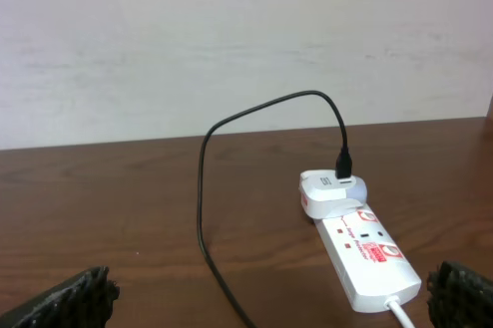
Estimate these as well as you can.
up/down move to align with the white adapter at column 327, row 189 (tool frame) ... down 84 millimeters
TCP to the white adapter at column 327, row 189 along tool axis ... 237 millimeters
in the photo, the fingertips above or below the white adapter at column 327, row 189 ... below
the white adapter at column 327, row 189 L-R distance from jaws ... right 66 millimeters
